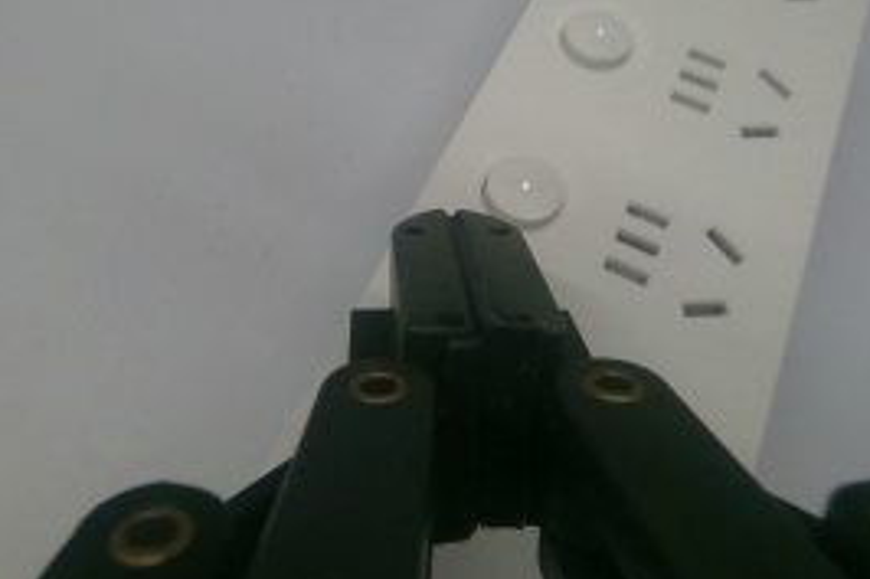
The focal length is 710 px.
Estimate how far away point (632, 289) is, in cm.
12.9
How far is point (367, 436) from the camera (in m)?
0.063
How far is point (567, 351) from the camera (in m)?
0.078
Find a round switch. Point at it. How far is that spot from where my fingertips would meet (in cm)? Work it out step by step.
Where the fingertips would meet: at (428, 266), depth ≈ 11.2 cm
Round switch: at (524, 184), depth ≈ 13.9 cm
Ahead = object depth − fingertip depth = 13.9 − 11.2 = 2.7 cm
Right of the fingertips ≈ 2.1 cm
Down from the fingertips ≈ -1.4 cm
Total distance = √(ahead² + right² + down²) = √(2.7² + 2.1² + (-1.4)²) = 3.7 cm
